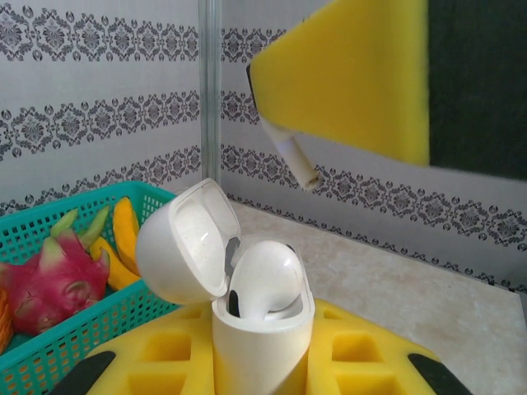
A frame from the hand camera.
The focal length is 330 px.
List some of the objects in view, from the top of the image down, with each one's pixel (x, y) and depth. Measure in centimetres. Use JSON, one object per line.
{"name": "yellow banana", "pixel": [125, 221], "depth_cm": 49.2}
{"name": "yellow banana", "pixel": [120, 276], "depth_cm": 44.1}
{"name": "pink dragon fruit", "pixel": [62, 281], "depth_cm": 35.0}
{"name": "teal plastic basket", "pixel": [29, 366], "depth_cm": 27.8}

